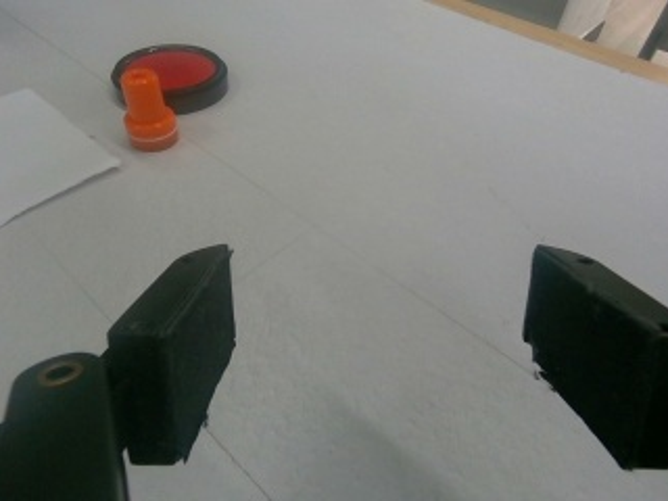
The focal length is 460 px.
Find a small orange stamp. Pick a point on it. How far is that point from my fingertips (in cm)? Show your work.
Where the fingertips would meet: pixel (375, 276), depth ~ 11.2 cm
Small orange stamp: pixel (149, 111), depth ~ 23.0 cm
Ahead = object depth - fingertip depth = 23.0 - 11.2 = 11.8 cm
Right of the fingertips ~ -10.5 cm
Down from the fingertips ~ -7.7 cm
Straight-line distance = sqrt(ahead**2 + right**2 + down**2) = sqrt(11.8**2 + (-10.5)**2 + (-7.7)**2) = 17.6 cm
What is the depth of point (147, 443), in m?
0.070
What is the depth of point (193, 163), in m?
0.237
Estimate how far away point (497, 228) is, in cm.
21.8
